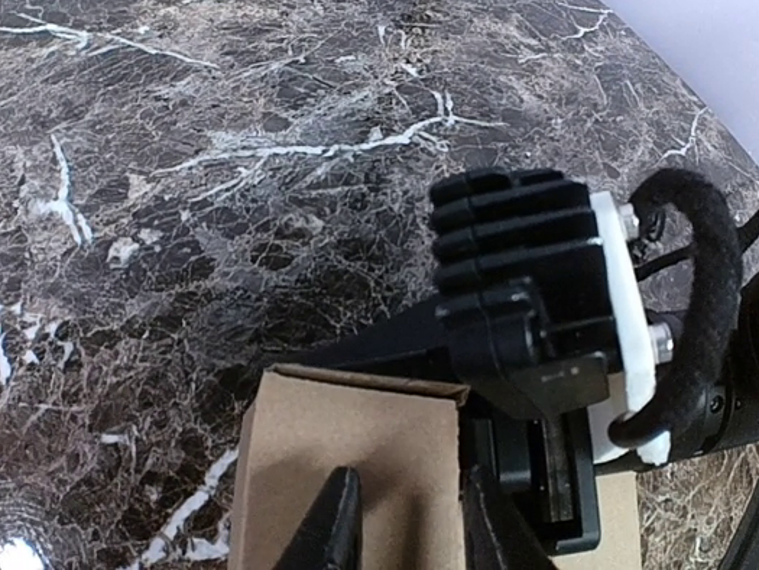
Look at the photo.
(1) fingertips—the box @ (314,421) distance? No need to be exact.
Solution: Approximately 0.03 metres
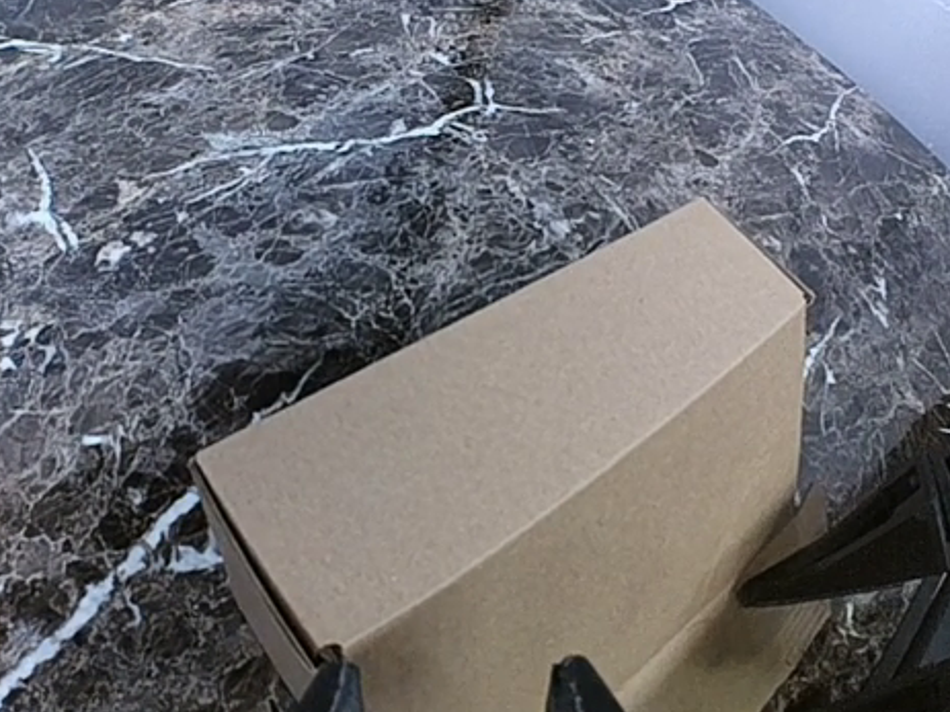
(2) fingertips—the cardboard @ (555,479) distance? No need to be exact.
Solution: Approximately 0.06 metres
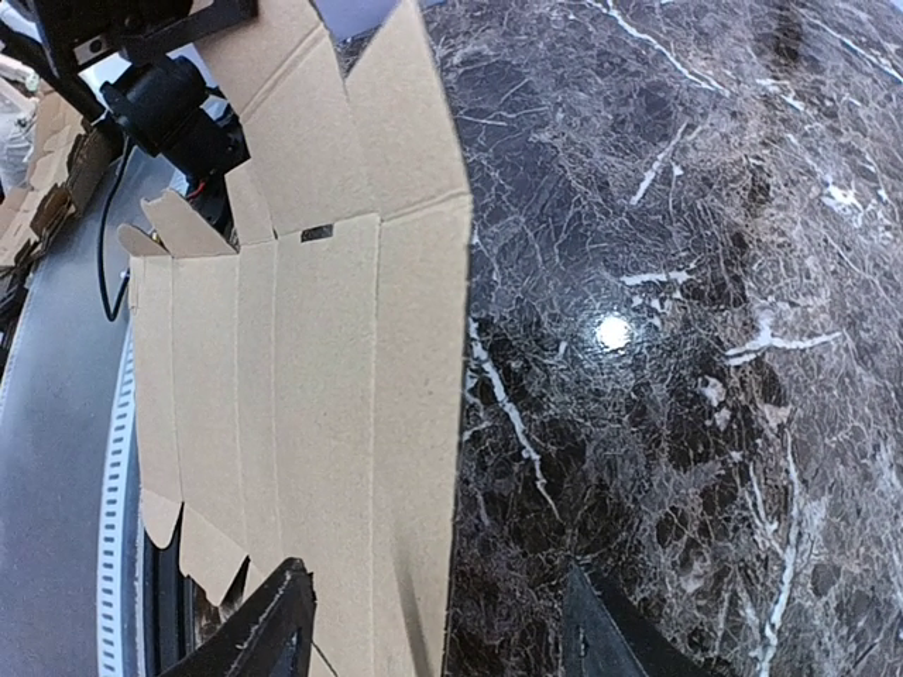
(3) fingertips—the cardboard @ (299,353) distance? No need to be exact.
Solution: Approximately 0.10 metres
